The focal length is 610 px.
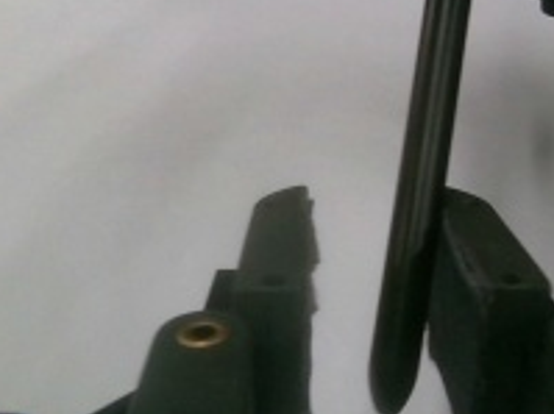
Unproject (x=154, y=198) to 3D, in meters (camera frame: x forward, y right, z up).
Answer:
(0.258, -0.051, 0.004)

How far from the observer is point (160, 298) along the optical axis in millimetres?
216

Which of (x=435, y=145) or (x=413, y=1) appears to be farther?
(x=413, y=1)

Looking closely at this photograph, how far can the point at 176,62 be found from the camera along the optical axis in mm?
354

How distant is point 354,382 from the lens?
19.4cm

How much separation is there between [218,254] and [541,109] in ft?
0.721

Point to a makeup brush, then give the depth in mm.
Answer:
(430, 145), 92 mm

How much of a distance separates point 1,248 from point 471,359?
7.80 inches

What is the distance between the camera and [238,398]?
0.062m

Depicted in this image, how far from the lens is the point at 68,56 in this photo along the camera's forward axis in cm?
35.0

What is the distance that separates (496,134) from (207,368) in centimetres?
28.8

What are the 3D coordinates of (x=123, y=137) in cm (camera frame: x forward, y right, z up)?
(29.1, -7.2, 3.3)

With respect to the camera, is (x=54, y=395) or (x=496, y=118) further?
(x=496, y=118)

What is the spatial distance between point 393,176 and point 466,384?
8.22 inches

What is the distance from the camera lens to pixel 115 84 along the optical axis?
0.328 metres

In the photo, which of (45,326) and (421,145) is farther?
(45,326)

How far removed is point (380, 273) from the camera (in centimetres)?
23.3

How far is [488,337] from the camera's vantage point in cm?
7.5
